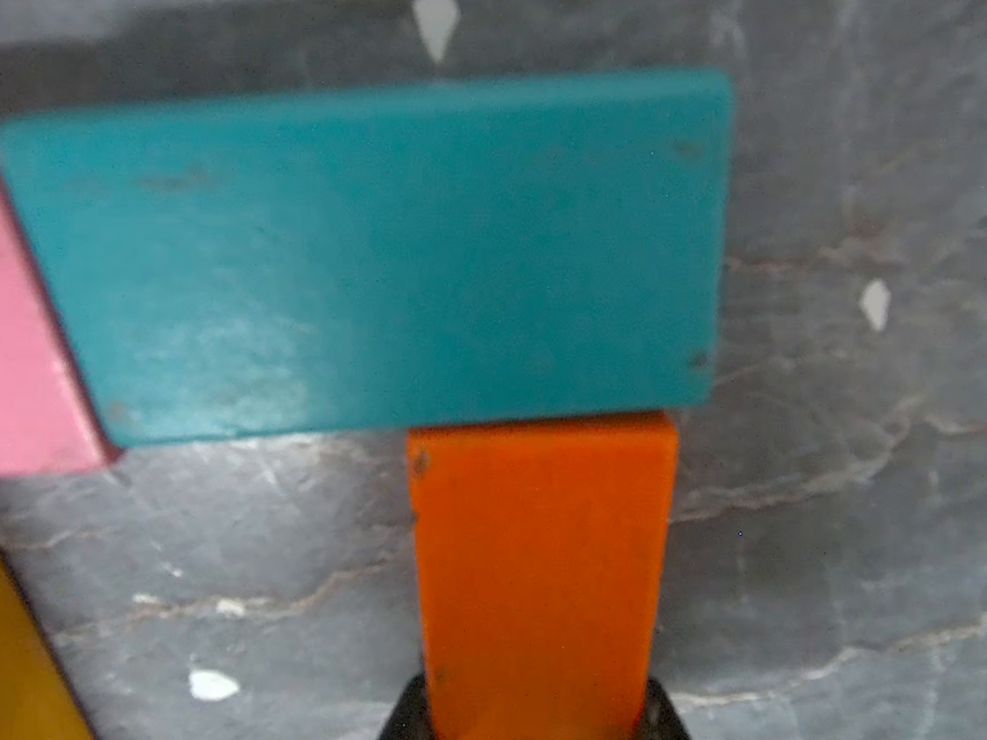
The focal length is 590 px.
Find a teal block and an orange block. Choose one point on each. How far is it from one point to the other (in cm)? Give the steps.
Teal block: at (327, 326), depth ≈ 5.4 cm
Orange block: at (537, 501), depth ≈ 6.5 cm
Difference across the image ≈ 2.6 cm
Depth difference = 6.5 − 5.4 = 1.1 cm
Distance = √(difference across the image² + depth difference²) = √(2.6² + 1.1²) = 2.8 cm
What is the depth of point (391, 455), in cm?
7.8
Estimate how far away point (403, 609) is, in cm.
9.0
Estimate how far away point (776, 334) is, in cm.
7.3
